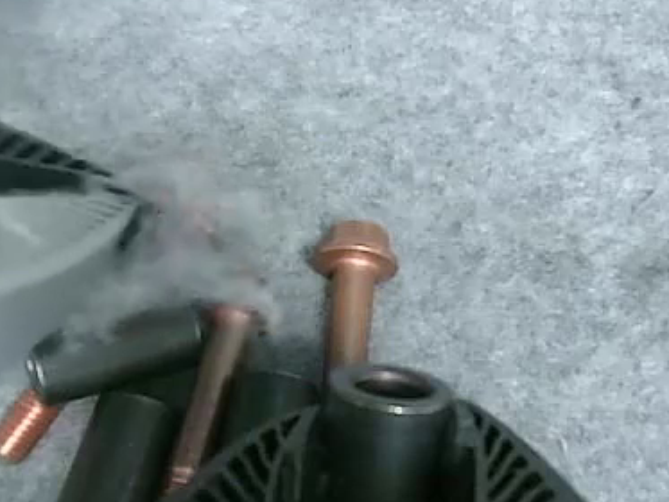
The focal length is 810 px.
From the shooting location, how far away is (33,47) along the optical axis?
0.790 ft

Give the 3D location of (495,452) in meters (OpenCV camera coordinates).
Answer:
(0.023, 0.029, 0.113)

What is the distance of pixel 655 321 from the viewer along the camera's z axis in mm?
172

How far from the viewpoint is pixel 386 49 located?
0.734ft

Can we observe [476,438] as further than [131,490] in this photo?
No

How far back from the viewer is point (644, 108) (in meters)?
0.202

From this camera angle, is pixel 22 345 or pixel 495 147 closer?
pixel 22 345

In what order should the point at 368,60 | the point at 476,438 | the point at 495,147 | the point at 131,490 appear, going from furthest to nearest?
1. the point at 368,60
2. the point at 495,147
3. the point at 131,490
4. the point at 476,438

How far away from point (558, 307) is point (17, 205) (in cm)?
11.1

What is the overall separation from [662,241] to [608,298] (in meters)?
0.020

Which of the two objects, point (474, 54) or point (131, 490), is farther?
point (474, 54)

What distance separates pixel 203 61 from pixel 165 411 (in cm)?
10.4

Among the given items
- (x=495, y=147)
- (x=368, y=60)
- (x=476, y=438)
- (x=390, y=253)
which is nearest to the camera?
(x=476, y=438)

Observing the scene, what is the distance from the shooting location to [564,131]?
0.661ft

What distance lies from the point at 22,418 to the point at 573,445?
0.374 feet

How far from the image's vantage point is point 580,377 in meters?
0.168

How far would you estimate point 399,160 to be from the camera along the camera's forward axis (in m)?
0.204

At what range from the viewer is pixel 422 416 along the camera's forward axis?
4.63 inches

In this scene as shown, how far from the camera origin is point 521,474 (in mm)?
106

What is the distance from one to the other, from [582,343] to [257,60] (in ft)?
0.387

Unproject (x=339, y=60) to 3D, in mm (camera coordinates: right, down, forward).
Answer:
(2, -52, 224)

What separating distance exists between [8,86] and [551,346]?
0.163 meters

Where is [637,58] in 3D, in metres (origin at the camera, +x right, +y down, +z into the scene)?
(0.081, -0.052, 0.211)
